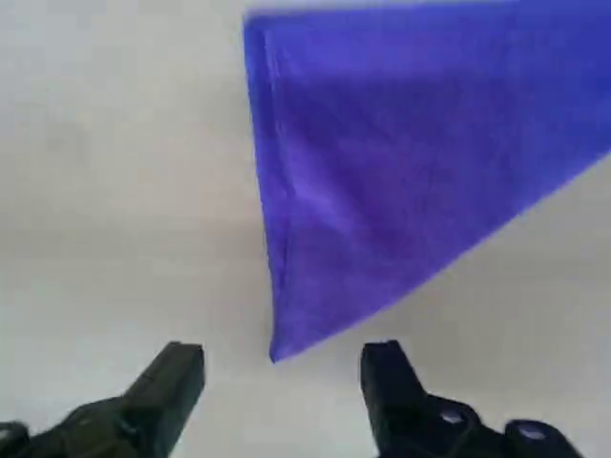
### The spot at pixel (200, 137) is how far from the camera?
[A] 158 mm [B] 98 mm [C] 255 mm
C

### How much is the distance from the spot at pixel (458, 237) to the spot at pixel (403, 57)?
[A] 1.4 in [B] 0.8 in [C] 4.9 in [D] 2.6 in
C

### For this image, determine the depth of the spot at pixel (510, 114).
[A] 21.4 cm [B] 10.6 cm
A

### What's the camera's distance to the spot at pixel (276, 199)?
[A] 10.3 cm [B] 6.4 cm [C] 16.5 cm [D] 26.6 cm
D

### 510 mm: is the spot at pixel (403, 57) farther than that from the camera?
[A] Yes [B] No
B

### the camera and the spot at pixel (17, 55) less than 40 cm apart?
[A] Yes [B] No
A

